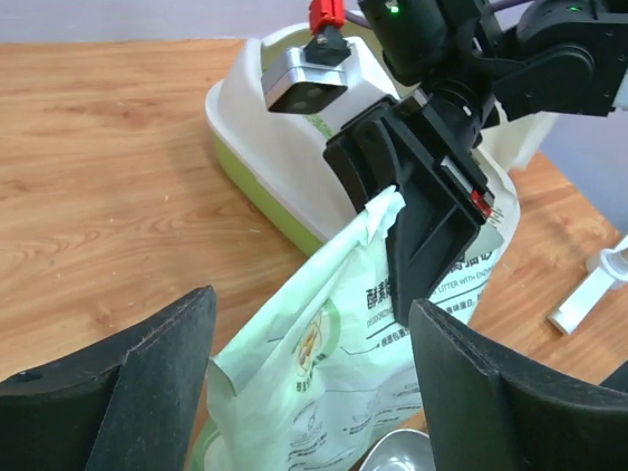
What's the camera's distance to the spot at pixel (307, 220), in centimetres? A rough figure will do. Approx. 42 cm.
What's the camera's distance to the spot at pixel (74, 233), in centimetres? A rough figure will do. Approx. 43 cm.
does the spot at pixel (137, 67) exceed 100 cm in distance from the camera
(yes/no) No.
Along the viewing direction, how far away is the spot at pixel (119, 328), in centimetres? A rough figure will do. Approx. 39 cm.
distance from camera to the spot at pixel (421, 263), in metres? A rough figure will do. Approx. 0.25 m.
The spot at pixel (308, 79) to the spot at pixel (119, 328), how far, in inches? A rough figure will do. Approx. 11 in.
